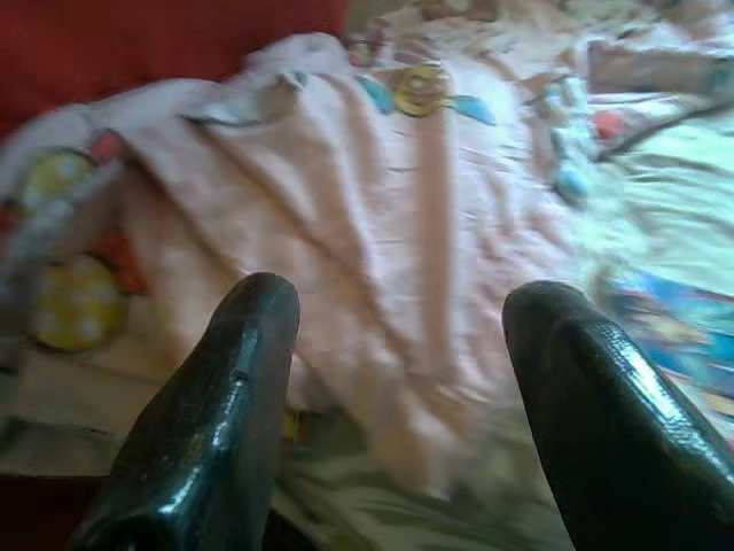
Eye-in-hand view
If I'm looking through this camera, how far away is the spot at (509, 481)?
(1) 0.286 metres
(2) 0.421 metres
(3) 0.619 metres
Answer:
(1)
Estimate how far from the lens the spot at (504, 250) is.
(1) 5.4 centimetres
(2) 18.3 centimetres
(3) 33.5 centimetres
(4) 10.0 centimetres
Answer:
(3)
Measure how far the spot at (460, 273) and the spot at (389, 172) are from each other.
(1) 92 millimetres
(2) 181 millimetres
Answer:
(1)
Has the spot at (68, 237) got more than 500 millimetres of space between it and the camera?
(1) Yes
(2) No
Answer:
(2)
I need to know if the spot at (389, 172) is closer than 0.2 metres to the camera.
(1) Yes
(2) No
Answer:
(2)
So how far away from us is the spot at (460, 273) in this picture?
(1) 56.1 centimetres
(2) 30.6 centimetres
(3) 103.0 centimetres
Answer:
(2)
